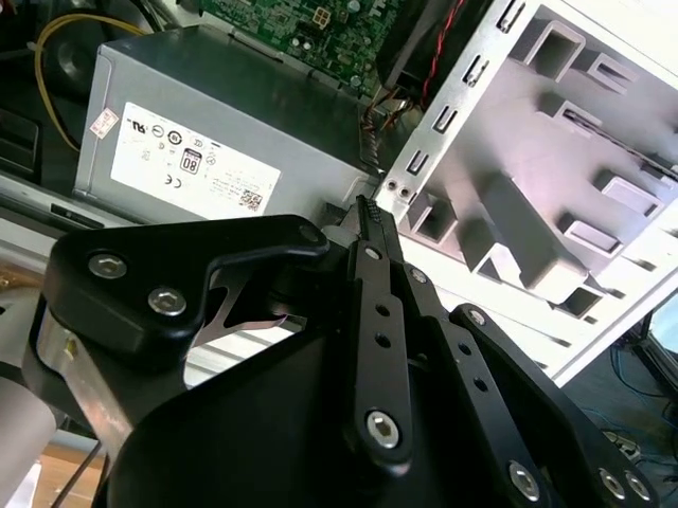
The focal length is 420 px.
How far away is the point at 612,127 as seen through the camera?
1.102 ft

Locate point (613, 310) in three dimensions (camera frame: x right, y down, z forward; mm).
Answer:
(296, 64, 446)

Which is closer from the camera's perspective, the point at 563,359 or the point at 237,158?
the point at 237,158

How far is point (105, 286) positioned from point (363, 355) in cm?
4.8

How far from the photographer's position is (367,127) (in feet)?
0.87

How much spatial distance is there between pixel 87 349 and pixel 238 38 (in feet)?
0.97

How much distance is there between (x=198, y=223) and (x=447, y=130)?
0.398ft

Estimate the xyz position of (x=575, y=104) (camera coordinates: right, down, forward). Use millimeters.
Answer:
(188, -115, 327)

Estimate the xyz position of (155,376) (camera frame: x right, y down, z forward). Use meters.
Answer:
(-0.032, 0.022, 0.074)

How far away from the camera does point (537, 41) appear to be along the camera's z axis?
0.27 m

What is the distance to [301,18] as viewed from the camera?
0.29m

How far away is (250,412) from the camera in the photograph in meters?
0.07

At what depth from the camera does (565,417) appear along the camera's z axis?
0.09m

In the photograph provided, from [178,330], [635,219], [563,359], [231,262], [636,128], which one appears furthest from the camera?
[563,359]

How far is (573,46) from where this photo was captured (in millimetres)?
275

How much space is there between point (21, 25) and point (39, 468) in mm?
878

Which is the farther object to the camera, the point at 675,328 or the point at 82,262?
the point at 675,328

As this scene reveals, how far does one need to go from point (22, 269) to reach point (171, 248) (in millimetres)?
465

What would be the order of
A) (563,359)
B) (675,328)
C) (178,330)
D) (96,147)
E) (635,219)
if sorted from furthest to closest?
(675,328) > (563,359) > (635,219) > (96,147) > (178,330)

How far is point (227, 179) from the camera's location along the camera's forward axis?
210 millimetres

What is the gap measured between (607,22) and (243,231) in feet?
1.10

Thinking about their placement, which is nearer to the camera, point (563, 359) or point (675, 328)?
point (563, 359)

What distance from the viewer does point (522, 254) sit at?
0.910 ft
